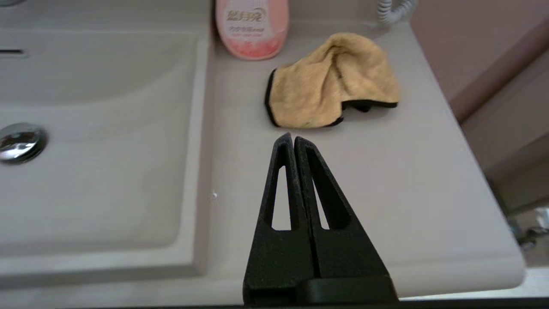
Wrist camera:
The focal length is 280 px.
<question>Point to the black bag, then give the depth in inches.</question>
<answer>can't see any black bag</answer>
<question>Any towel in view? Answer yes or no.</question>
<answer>yes</answer>
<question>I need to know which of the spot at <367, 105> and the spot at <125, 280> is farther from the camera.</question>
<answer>spot at <367, 105></answer>
